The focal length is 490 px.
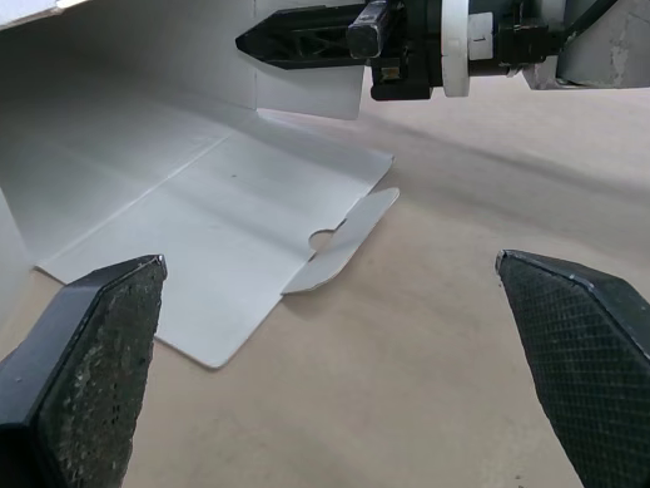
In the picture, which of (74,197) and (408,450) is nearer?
(408,450)

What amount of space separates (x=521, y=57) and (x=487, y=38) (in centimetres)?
1.6

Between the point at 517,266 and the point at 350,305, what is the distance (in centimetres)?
8.4

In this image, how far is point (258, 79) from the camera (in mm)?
263

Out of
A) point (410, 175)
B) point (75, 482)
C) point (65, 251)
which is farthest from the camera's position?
point (410, 175)

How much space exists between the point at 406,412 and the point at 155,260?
8.8 centimetres

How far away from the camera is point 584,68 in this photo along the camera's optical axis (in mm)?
203

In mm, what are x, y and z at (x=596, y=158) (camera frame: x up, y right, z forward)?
(46, 148, 270)

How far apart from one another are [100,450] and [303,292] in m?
0.112

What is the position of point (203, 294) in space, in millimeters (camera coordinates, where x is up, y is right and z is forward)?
(-17, -43, 172)

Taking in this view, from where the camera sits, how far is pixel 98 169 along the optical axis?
0.735ft

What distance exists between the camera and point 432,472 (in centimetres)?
13.2

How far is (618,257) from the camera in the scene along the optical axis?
0.685ft

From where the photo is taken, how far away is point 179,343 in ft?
0.504

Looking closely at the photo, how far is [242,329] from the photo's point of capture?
16.1 centimetres

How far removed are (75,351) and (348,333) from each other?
11.1 centimetres

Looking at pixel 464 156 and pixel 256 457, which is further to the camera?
pixel 464 156

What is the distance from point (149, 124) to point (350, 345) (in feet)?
0.548

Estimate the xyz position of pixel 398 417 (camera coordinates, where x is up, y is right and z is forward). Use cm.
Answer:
(-5.0, 2.1, 14.3)

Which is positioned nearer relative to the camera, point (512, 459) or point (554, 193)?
point (512, 459)

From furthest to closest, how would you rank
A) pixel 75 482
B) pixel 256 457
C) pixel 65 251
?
pixel 65 251 → pixel 256 457 → pixel 75 482

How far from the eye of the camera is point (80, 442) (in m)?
0.062

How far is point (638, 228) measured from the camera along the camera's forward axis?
0.736 feet
